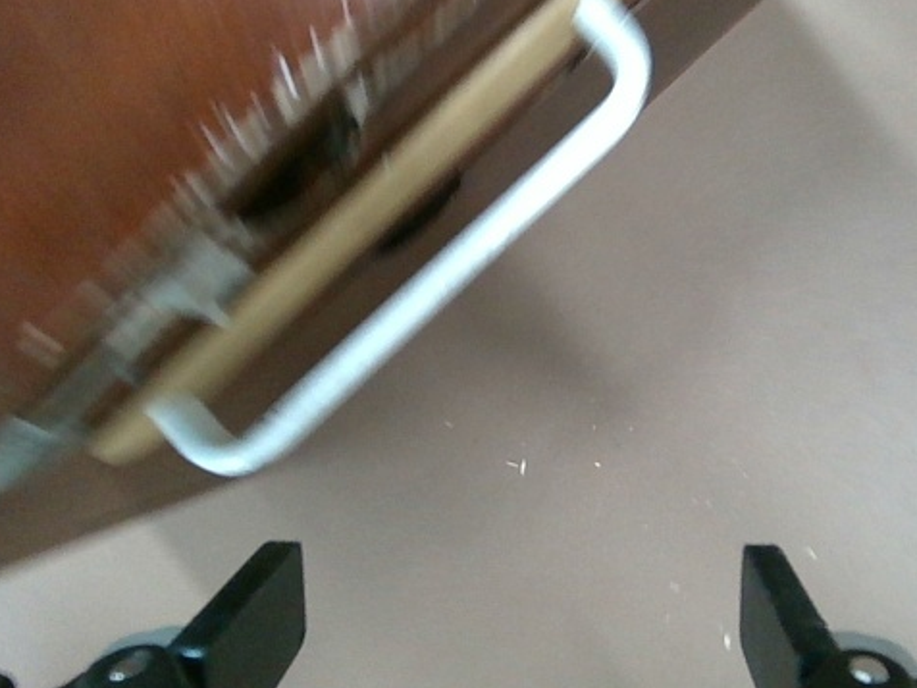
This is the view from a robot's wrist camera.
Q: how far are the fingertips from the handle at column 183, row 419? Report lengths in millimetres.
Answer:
105
